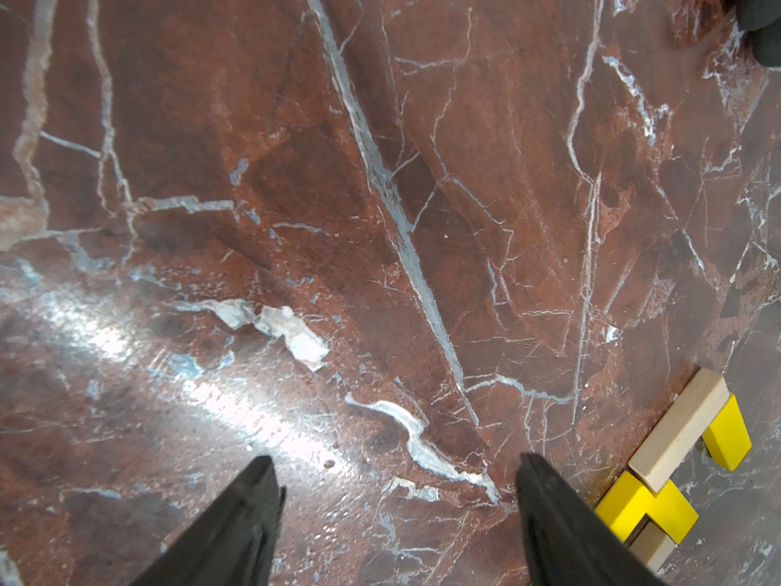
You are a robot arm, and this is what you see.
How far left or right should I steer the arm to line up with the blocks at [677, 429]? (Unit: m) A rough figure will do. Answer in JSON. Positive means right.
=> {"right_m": 0.20}
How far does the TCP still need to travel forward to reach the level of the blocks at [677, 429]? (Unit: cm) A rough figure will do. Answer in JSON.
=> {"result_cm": 11}
